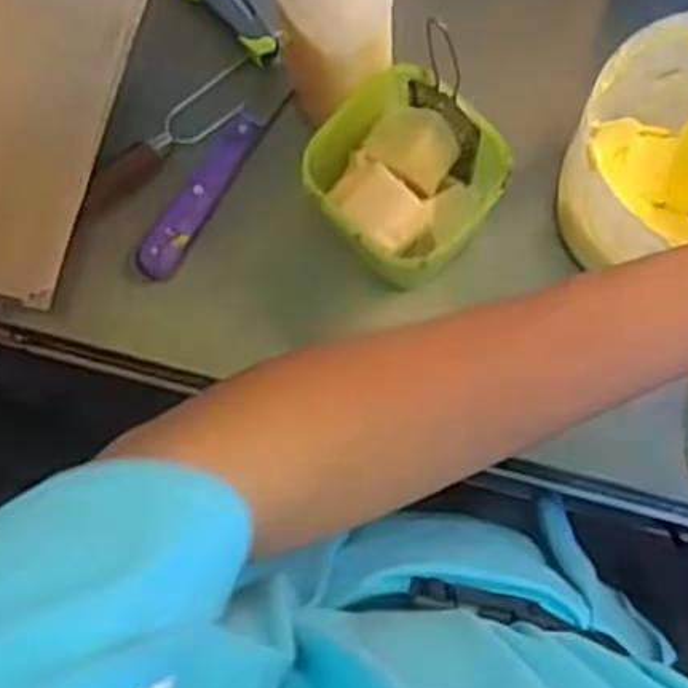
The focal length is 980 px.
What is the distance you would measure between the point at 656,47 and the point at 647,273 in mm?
189

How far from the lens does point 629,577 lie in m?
1.338

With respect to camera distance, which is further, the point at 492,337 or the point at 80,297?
the point at 80,297

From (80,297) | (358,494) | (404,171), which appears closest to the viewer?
(358,494)

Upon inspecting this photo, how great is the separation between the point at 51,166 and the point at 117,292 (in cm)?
8.8

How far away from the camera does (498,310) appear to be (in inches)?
15.65

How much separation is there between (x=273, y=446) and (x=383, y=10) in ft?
0.815

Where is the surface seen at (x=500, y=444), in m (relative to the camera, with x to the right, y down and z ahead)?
(0.062, 0.039, 0.390)

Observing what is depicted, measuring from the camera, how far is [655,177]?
23.07 inches

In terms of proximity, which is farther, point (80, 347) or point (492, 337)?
point (80, 347)

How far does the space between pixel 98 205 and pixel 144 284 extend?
5.8 cm

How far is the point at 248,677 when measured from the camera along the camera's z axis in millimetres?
302

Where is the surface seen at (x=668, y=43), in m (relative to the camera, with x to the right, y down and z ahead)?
(0.176, -0.163, 0.511)

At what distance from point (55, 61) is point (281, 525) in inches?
15.17

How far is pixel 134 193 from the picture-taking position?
2.050 ft

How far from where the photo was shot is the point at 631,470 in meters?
0.635

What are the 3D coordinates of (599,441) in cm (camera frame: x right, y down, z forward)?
(16.8, 6.2, 64.3)

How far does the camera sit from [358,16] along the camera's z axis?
1.583 feet

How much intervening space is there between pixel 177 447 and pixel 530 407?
0.452 feet

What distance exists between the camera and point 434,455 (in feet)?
1.263

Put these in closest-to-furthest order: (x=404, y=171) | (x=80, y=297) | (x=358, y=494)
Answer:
(x=358, y=494)
(x=404, y=171)
(x=80, y=297)

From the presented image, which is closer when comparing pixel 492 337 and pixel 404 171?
pixel 492 337

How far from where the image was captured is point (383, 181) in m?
0.536
